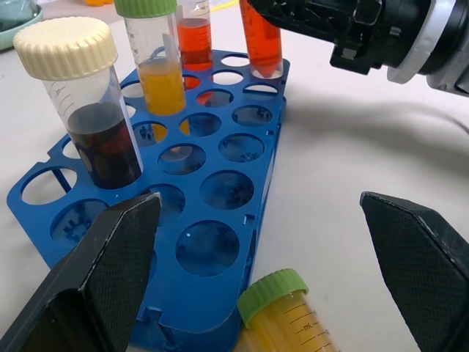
Going left to right through the image, is the yellow test tube the first of the yellow test tube and the cream cap at [72, 48] you would count? no
After a horizontal mirror of the image, is the cream cap at [72, 48] found to the left or right of the yellow test tube? right
